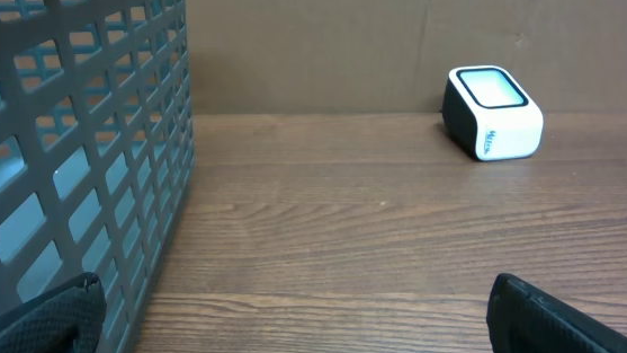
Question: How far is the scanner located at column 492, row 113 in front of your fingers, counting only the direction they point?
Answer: Approx. 36.4cm.

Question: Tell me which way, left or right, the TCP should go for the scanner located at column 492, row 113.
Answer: From what I can see, right.

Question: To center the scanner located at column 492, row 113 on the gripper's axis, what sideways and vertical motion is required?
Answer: You'd move 25.0cm to the right and 6.9cm down.

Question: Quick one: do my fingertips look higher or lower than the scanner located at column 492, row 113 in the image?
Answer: In the image, the fingertips appear lower than the scanner located at column 492, row 113.

